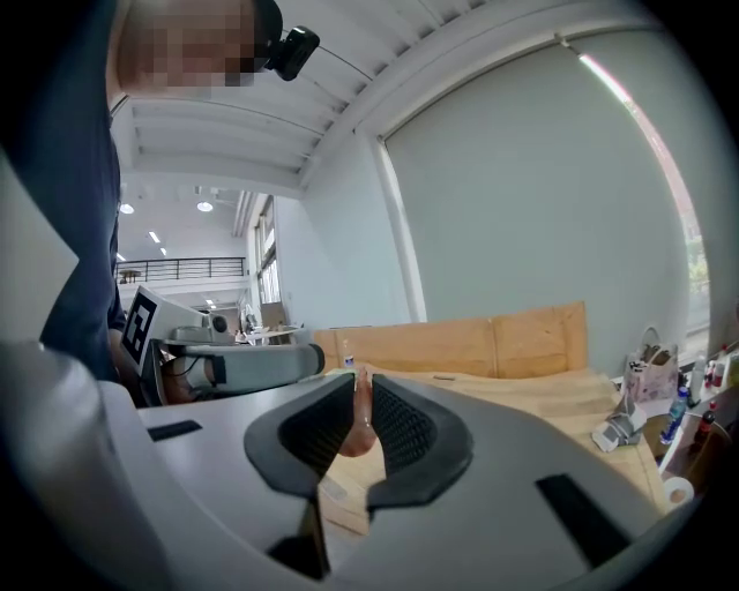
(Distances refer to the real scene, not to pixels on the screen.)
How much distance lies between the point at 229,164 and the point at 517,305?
9.357 feet

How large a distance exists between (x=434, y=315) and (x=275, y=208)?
3.466 meters

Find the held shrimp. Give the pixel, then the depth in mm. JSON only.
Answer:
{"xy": [360, 417], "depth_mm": 100}

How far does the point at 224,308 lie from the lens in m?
5.547

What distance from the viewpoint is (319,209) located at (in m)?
1.802

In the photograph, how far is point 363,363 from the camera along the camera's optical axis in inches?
51.16

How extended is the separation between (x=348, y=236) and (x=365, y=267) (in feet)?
1.172

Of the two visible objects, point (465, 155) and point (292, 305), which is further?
point (292, 305)

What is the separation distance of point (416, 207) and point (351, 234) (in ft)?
1.861

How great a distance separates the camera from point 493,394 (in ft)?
1.759

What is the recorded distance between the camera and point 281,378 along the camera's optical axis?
0.348 ft

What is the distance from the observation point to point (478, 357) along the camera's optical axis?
0.740 meters

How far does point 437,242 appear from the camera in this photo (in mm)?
1093

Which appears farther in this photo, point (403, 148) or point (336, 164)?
point (336, 164)

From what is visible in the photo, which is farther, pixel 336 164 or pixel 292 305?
pixel 292 305

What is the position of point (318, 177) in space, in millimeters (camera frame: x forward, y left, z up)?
(1807, 587, 1372)

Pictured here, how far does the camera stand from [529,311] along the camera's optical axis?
58.4cm

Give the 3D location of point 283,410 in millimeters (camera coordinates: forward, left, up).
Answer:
(62, 36, -50)
